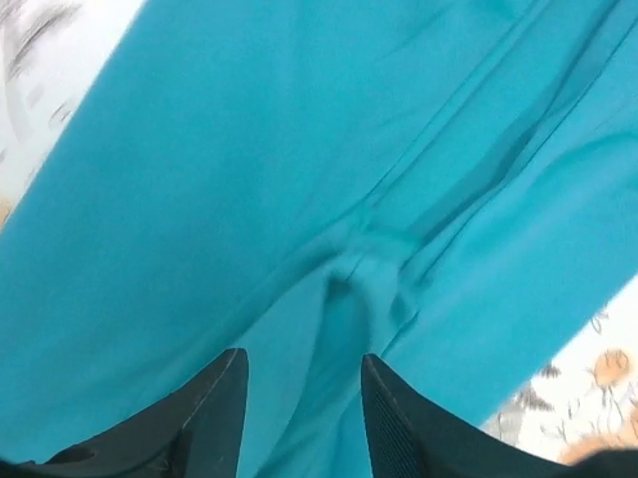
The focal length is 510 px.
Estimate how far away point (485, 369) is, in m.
0.235
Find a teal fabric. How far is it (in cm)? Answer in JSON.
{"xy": [312, 179], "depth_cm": 20.1}
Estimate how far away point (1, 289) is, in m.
0.206
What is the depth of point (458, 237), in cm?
21.4
